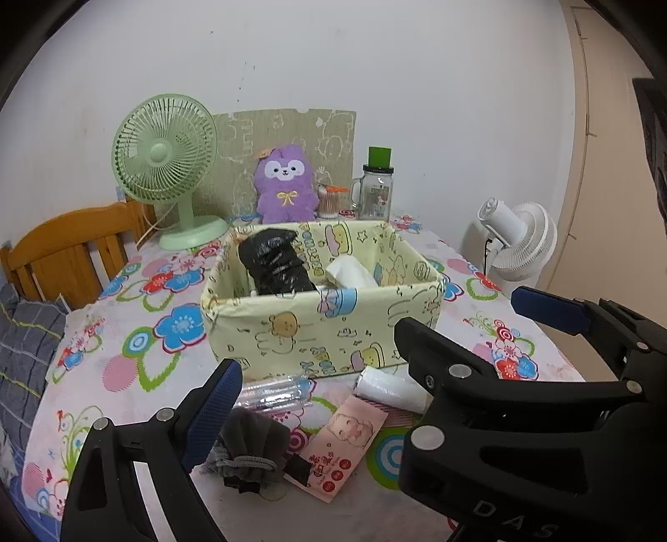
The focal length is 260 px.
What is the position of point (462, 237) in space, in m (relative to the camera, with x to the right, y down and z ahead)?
(0.459, -0.197, 0.845)

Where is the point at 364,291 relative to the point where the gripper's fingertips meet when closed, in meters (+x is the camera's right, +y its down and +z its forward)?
(0.020, -0.035, 0.053)

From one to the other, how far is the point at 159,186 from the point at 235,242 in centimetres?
26.0

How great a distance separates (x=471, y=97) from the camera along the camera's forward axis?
0.557 meters

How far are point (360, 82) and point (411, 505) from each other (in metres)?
0.794

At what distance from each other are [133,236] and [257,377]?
666 millimetres

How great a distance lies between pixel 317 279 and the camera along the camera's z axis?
334 millimetres

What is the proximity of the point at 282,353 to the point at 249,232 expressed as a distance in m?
0.159

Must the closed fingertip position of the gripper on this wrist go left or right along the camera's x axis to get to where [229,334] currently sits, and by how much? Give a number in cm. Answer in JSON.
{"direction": "left", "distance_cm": 7.8}

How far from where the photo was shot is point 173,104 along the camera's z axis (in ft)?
0.939

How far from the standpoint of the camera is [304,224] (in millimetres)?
299

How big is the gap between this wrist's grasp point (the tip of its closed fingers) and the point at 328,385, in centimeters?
11.1

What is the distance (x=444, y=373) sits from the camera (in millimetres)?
70

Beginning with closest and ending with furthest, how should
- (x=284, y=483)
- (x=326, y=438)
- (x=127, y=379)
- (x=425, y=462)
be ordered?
(x=425, y=462) → (x=284, y=483) → (x=326, y=438) → (x=127, y=379)

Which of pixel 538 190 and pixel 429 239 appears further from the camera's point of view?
pixel 538 190

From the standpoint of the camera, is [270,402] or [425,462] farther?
[270,402]

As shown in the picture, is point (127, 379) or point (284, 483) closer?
point (284, 483)

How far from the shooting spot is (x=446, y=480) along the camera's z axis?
41mm

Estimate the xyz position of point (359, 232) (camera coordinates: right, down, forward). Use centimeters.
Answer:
(2.9, -7.3, 31.5)

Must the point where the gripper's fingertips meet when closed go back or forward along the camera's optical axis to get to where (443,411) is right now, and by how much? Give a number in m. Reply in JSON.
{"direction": "back", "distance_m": 0.072}

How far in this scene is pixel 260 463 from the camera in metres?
0.134

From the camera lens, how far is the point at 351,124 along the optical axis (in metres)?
0.571

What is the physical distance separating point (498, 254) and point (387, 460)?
776 millimetres

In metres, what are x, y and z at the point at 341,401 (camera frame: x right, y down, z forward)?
(0.004, 0.098, 0.214)

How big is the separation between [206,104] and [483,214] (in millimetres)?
846

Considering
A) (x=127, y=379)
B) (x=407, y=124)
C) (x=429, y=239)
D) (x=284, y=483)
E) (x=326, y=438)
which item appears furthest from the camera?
(x=407, y=124)

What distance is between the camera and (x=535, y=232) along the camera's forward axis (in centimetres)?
59.3
